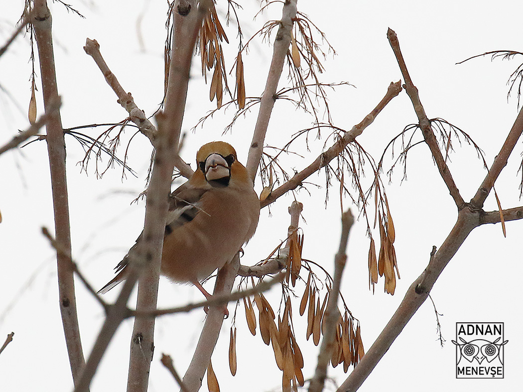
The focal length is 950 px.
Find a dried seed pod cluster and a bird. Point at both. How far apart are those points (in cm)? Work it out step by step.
Dried seed pod cluster: at (213, 54), depth: about 72.6 cm
Bird: at (205, 219), depth: about 85.5 cm
Gap across the image: about 13.0 cm
Depth gap = 85.5 - 72.6 = 12.9 cm
Total distance = sqrt(gap across the image^2 + depth gap^2) = sqrt(13.0^2 + 12.9^2) = 18.3 cm
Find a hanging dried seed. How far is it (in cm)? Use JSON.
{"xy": [311, 313], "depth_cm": 75.0}
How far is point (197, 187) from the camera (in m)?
0.887
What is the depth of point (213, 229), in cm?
84.1
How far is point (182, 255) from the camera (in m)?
0.850
